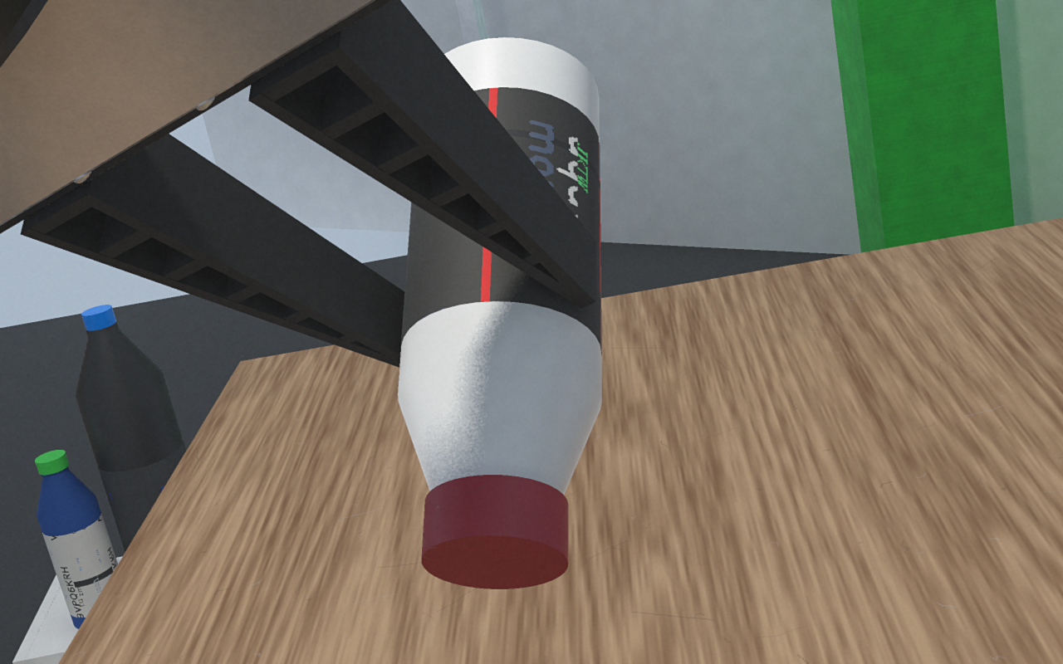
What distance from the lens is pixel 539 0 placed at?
160.66 inches

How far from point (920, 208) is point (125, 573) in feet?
7.942

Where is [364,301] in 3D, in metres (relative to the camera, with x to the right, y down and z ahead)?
(-0.037, -0.007, 0.320)

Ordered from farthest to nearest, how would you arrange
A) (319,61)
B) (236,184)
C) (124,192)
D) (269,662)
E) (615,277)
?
(615,277), (269,662), (236,184), (124,192), (319,61)

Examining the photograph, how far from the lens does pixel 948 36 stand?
282.2 centimetres

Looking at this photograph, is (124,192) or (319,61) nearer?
(319,61)

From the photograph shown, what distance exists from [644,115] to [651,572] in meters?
3.406

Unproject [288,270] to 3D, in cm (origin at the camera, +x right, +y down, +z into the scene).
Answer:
(-5.1, -1.3, 30.4)

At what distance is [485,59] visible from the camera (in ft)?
1.089

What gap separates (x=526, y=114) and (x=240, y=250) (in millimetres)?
73

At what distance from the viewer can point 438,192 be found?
0.883ft

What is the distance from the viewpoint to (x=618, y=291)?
12.469 ft

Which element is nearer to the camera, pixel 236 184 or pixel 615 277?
pixel 236 184

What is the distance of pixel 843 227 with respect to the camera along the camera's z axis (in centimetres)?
370.6

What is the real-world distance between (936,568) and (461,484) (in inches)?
15.59

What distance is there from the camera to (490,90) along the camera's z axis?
32.7 cm

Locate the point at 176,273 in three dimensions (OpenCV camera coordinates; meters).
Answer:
(-0.073, -0.012, 0.293)

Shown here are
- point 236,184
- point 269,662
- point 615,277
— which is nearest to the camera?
point 236,184

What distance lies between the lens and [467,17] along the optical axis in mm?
3077

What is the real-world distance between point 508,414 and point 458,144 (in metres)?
0.059

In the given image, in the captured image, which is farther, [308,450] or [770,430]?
[308,450]

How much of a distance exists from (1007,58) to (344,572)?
9.460 ft

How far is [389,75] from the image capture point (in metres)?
0.244
